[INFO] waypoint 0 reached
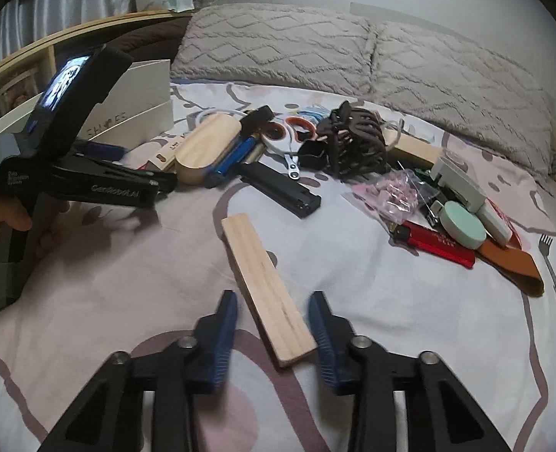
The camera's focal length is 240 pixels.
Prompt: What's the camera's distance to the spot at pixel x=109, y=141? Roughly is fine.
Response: Roughly 23 cm from the viewpoint.

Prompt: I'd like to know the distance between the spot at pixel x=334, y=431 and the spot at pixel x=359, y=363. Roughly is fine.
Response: I'd say 4 cm.

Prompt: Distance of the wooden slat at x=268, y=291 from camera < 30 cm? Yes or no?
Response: Yes.

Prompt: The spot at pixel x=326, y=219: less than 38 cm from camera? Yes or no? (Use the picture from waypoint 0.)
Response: Yes.

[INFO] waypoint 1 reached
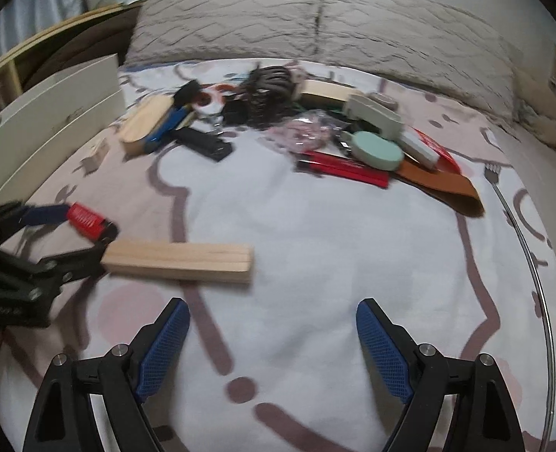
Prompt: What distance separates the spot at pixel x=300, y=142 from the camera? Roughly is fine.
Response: Maybe 20 cm.

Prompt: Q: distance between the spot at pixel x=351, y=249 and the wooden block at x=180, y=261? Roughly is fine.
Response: Best guess: 10 cm.

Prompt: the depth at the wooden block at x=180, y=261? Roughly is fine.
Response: 12 cm, roughly.

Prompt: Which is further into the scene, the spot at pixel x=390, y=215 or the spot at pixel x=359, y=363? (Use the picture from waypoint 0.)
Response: The spot at pixel x=390, y=215 is deeper.

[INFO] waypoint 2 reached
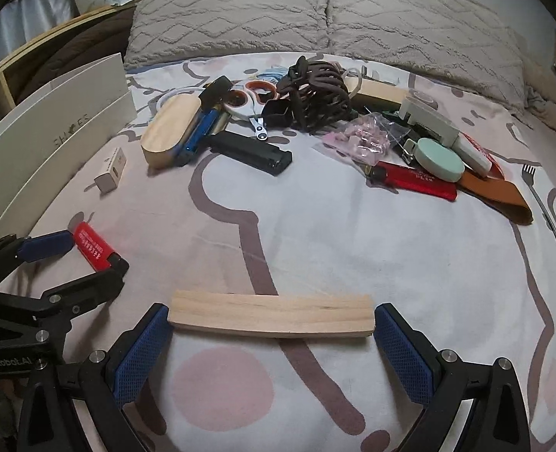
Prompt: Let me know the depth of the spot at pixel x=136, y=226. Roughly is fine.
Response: Somewhere near 15 cm.

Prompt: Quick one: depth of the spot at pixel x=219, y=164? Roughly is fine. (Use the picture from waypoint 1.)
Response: Roughly 19 cm.

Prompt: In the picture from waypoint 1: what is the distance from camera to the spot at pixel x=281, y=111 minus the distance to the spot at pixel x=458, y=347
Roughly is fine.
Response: Looks like 13 cm.

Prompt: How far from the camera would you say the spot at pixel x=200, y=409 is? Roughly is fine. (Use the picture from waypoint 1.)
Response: About 8 cm.

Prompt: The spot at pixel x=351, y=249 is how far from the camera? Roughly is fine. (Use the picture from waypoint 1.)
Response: Somewhere near 14 cm.

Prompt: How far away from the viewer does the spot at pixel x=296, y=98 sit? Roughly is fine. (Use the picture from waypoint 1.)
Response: Around 22 cm.

